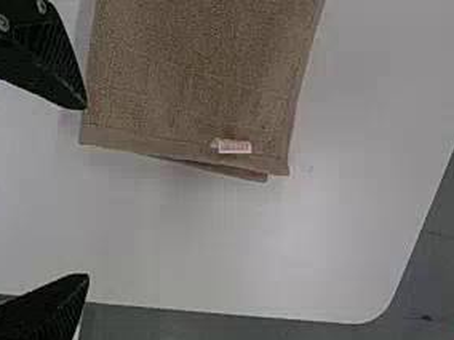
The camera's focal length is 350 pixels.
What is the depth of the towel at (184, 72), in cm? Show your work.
Actual span: about 16.7 cm
Endpoints: (89, 57), (299, 92)
Apparent span = sqrt((299 - 89)^2 + (92 - 57)^2) = 213 px
Distance from the camera = focal length * actual span / apparent span = 350 * 16.7 / 213 = 27.4 cm
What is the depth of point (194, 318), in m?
1.30
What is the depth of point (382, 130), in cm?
33.4
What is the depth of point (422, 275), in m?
1.57
